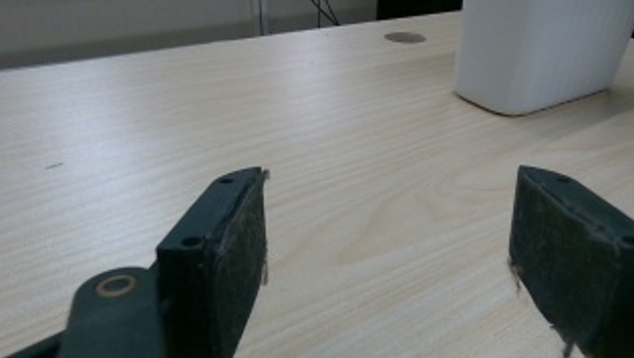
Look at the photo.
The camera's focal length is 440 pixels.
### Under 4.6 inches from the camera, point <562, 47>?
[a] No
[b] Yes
[a] No

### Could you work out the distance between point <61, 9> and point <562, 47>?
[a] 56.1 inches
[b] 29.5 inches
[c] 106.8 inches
[a] 56.1 inches

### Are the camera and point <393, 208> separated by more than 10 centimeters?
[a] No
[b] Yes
[b] Yes

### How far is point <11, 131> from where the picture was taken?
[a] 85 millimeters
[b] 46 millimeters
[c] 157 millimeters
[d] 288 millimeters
[d] 288 millimeters

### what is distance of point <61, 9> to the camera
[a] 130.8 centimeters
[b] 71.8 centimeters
[a] 130.8 centimeters

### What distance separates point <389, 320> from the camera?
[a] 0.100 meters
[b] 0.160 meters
[b] 0.160 meters

